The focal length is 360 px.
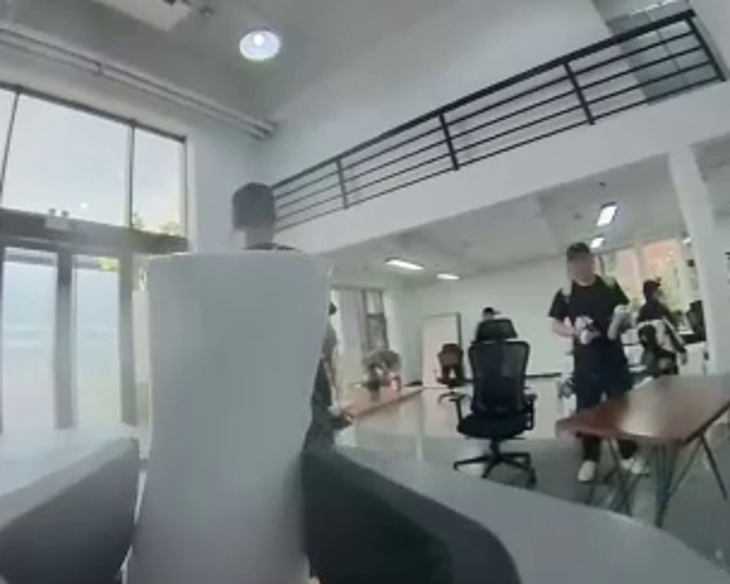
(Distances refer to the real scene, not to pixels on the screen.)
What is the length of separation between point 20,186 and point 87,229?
139.3cm

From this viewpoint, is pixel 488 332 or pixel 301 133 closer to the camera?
pixel 488 332

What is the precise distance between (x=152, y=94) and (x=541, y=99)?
6877mm

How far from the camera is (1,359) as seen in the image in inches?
134.54

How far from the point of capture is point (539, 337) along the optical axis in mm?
10611

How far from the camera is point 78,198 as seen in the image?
15.363ft

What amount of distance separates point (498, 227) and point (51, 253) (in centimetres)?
796.3

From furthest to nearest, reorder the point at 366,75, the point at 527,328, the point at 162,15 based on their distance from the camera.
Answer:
the point at 527,328 > the point at 366,75 > the point at 162,15

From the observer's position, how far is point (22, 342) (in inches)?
147.09

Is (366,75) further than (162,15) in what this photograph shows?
Yes

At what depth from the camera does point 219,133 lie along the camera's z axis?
7415 mm

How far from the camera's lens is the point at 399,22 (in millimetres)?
6271

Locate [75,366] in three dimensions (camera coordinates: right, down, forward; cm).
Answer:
(-446.2, 134.5, 446.6)

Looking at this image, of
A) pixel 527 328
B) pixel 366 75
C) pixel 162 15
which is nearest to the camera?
pixel 162 15

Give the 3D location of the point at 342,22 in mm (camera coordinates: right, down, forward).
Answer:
(-82, -5688, 6739)

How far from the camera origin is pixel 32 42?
329.0 cm

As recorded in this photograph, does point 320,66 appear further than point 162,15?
Yes

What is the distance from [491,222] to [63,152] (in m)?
7.717

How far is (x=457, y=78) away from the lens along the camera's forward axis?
595.8cm

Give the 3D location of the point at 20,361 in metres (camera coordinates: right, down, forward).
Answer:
(-4.912, 1.217, 3.676)

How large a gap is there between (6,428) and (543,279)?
12705 mm

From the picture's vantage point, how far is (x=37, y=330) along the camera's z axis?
395.7cm

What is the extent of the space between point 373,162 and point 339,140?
3.163 ft
